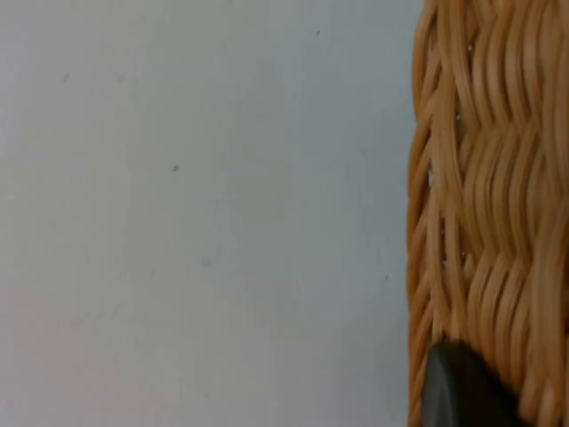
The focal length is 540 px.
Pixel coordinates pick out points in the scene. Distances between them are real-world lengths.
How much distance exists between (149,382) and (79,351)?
0.101ft

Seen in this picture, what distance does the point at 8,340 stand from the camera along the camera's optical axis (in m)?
0.20

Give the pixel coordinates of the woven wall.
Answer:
(489, 205)

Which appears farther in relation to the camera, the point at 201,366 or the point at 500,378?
the point at 201,366

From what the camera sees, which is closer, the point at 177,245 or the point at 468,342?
the point at 468,342

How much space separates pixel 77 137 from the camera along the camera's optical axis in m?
0.21

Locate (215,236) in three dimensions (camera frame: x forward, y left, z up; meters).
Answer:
(0.228, 0.030, -0.005)

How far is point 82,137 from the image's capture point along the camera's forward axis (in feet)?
0.68

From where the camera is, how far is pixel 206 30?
0.23 metres

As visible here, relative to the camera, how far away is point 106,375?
0.21m

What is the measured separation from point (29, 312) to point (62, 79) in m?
0.09

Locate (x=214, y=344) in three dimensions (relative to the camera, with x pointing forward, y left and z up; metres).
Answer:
(0.232, 0.031, -0.052)

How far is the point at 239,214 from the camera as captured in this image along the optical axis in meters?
0.23

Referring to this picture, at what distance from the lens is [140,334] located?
0.710ft

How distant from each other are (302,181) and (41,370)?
0.13m

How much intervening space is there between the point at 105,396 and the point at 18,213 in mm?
76

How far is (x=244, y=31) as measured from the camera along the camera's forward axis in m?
0.24

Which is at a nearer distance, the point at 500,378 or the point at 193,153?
the point at 500,378
